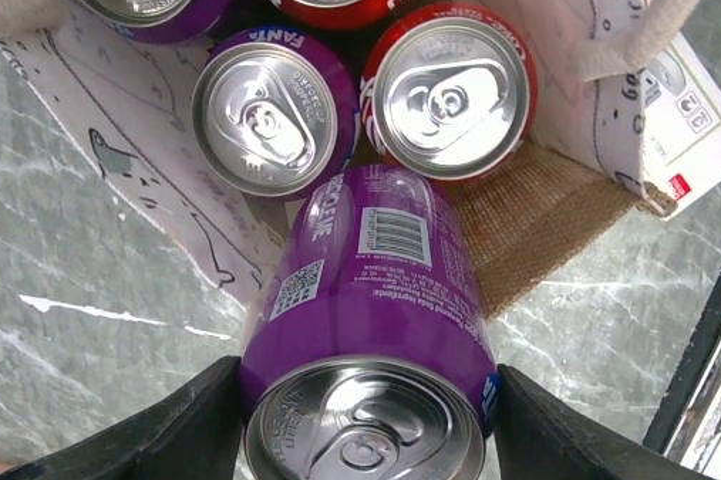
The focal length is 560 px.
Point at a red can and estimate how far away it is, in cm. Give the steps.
Position in the image: (451, 77)
Opposite edges: (448, 3), (448, 179)
Apparent size = 179 - 3 = 176 px
Actual size ~ 5.9 cm
Distance from the camera = focal length * actual size / apparent size = 560 * 5.9 / 176 = 18.8 cm
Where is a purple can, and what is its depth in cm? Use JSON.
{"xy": [369, 371], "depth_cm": 11.8}
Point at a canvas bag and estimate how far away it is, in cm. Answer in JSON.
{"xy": [115, 91], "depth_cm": 19.2}
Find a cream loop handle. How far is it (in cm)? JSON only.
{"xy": [622, 54], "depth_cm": 15.5}
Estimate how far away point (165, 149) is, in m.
0.199
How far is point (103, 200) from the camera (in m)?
0.338
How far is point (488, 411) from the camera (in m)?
0.127
